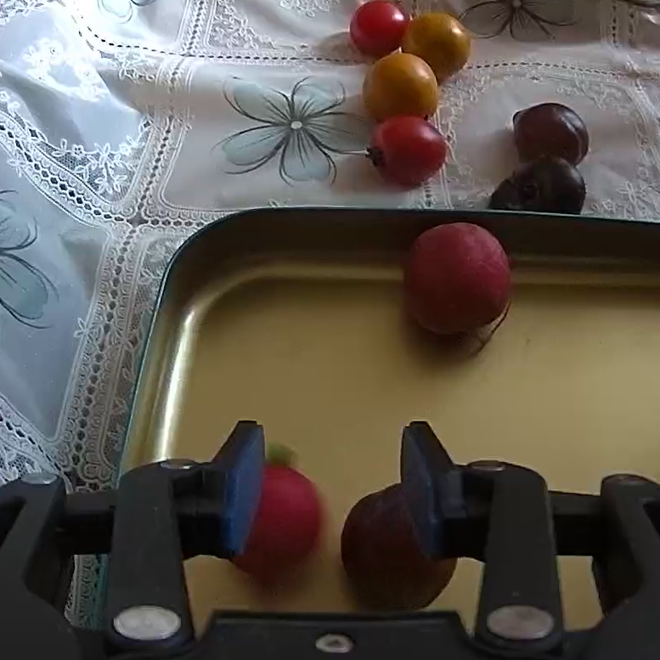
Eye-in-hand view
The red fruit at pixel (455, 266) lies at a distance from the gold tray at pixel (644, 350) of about 3.7 in.
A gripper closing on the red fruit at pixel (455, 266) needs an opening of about 1.6 in.
